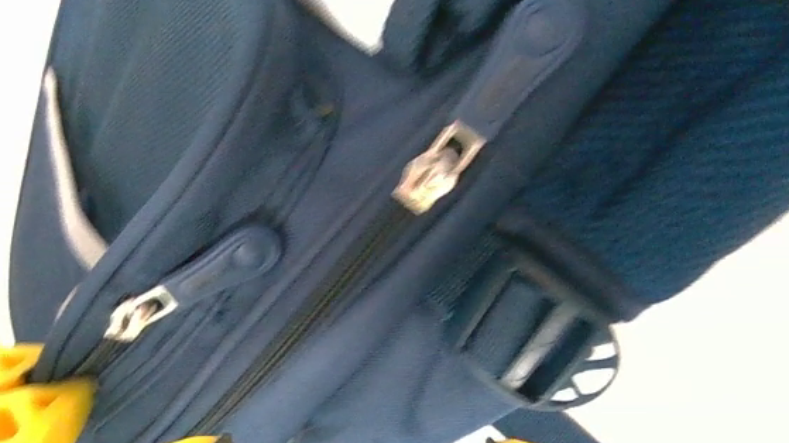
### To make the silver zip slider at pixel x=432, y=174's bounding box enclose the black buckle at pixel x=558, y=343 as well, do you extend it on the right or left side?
Right

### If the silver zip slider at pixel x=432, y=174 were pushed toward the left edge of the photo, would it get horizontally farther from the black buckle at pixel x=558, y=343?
Yes

